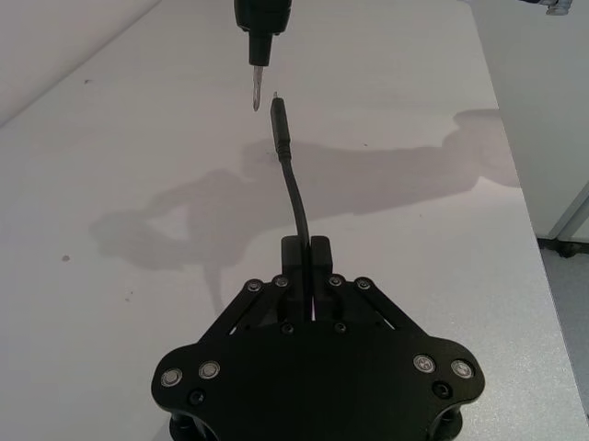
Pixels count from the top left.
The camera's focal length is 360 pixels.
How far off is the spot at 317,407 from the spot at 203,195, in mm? Around 286 millimeters.
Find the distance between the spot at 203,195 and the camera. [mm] Somewhere near 353 millimeters.
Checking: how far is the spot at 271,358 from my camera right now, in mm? Roughly 107 millimeters.
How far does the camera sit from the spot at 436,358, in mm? I'd estimate 106 millimeters.
